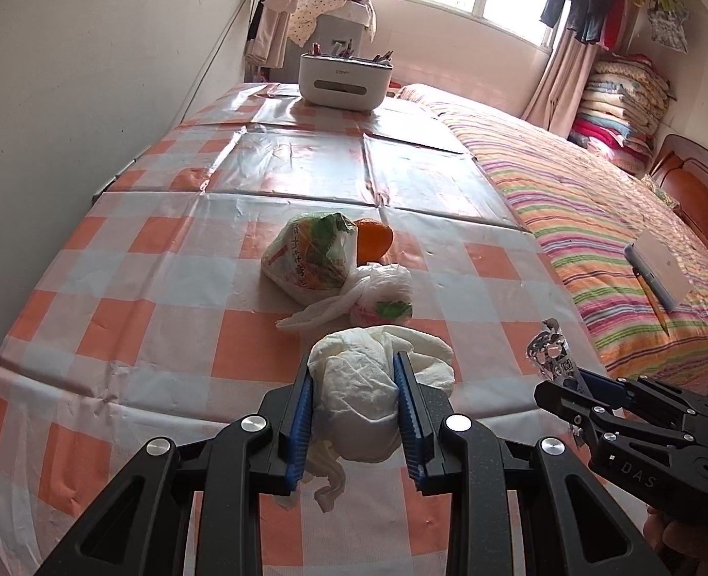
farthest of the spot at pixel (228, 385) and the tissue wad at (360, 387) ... the spot at pixel (228, 385)
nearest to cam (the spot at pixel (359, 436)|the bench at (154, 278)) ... the spot at pixel (359, 436)
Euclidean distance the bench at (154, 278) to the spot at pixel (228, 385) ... 11.7 cm
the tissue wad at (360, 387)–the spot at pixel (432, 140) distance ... 59.2 cm
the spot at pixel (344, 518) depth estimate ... 13.4 cm
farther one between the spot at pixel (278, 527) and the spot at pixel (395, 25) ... the spot at pixel (395, 25)
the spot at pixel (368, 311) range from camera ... 19.8 cm
